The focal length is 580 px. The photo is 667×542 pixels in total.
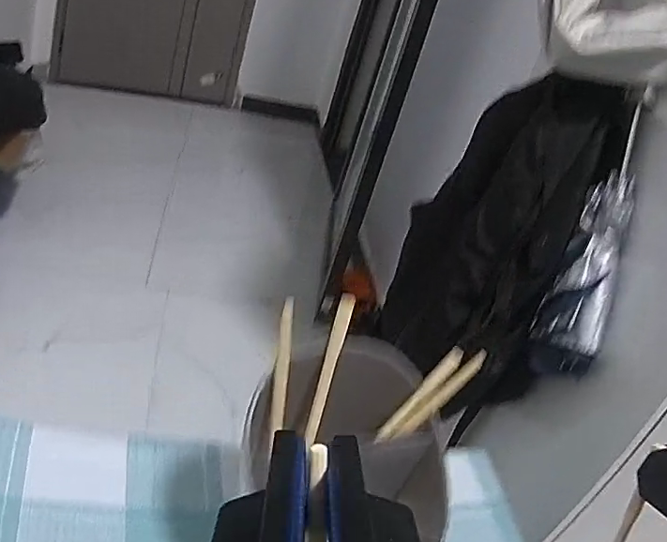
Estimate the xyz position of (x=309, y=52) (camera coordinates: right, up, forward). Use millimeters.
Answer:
(-101, 968, 2438)

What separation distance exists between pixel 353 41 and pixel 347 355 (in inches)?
82.20

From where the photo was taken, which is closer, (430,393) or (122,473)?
(430,393)

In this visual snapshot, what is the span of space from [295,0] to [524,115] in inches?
77.74

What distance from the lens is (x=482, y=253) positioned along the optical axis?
61.7 centimetres

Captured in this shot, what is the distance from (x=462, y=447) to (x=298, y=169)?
4.676 feet

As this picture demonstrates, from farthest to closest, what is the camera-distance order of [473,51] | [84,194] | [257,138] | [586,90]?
[257,138], [84,194], [473,51], [586,90]

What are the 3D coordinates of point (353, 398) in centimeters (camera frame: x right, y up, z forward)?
(1.1, -6.8, 30.2)

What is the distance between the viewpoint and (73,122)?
198.4 cm

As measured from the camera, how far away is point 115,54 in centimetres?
231.8

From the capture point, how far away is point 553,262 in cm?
60.9

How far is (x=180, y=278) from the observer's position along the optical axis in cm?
134.1

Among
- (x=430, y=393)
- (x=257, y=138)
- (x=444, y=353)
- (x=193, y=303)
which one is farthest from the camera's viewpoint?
(x=257, y=138)

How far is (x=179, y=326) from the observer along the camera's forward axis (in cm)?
119.5

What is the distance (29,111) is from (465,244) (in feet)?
3.946

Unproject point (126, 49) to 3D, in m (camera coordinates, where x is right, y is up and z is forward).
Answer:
(-0.902, 0.995, 2.315)

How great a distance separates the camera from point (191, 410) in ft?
3.327

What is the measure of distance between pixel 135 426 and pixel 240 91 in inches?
75.02

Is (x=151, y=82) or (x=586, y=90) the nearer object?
(x=586, y=90)

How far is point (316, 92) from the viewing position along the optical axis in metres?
2.547

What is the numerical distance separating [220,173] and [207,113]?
0.612 m

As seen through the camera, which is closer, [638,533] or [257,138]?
[638,533]

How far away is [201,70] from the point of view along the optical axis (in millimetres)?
2426
